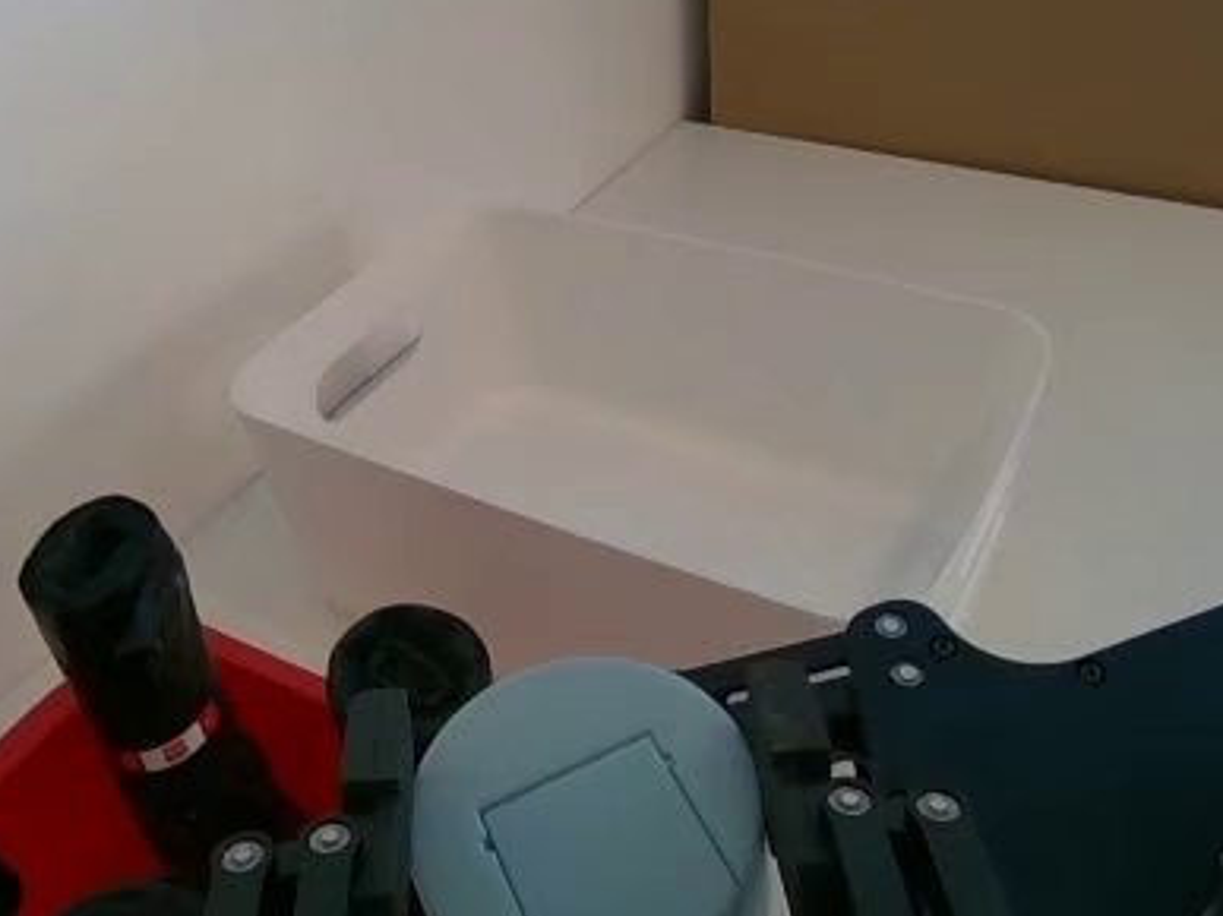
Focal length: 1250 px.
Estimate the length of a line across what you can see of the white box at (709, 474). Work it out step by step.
Real size: about 30.4 cm
Opposite edges: (237, 382), (991, 530)
Size in the image = sqrt((991 - 237)^2 + (530 - 382)^2) = 768 px
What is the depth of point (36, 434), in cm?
52.6
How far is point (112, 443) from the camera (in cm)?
56.3
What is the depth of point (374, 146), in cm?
67.5
